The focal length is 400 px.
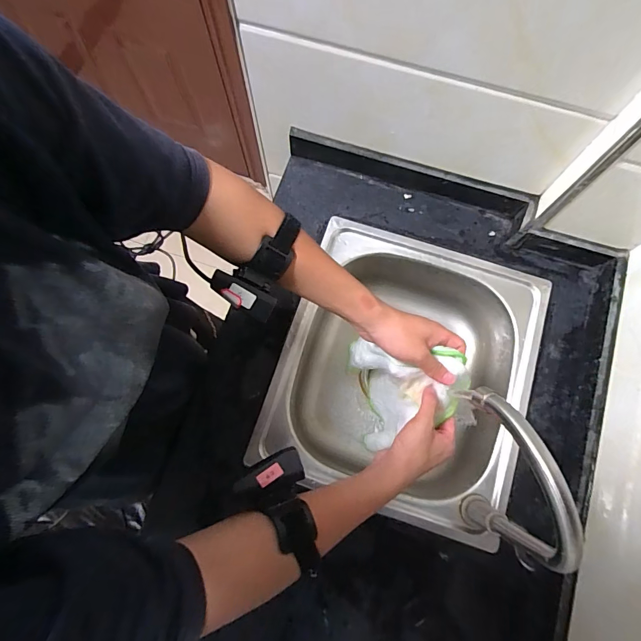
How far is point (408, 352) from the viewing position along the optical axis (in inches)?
17.30

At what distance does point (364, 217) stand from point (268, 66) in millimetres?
250

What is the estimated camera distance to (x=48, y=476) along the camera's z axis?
0.297 meters

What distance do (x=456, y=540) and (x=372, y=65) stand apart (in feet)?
2.026

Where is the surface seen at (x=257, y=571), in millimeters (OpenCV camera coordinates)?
(-52, 208, 328)

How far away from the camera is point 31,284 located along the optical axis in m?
0.277

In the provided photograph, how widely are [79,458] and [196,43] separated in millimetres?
1028

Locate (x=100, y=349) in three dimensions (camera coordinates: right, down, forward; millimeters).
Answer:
(-197, 26, 355)

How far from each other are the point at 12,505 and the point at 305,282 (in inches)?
11.48

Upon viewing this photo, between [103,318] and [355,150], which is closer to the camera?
[103,318]

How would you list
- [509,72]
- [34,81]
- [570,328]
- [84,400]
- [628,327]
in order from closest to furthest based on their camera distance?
[34,81], [84,400], [509,72], [628,327], [570,328]

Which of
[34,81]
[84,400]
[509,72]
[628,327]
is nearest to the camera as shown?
[34,81]

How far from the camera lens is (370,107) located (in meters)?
0.543

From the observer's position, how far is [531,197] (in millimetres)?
594

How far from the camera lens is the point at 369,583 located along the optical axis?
52.7cm

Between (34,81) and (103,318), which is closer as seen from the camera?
(34,81)

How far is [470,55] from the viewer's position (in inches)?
16.83

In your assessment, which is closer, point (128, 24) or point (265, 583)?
point (265, 583)

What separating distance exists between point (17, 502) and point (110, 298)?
6.42 inches

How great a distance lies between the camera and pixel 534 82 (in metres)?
0.435

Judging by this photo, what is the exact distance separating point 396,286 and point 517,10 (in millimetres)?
408

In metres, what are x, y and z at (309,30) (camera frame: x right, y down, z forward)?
(-0.013, -0.340, 0.465)

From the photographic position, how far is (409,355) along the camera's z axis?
0.440 m
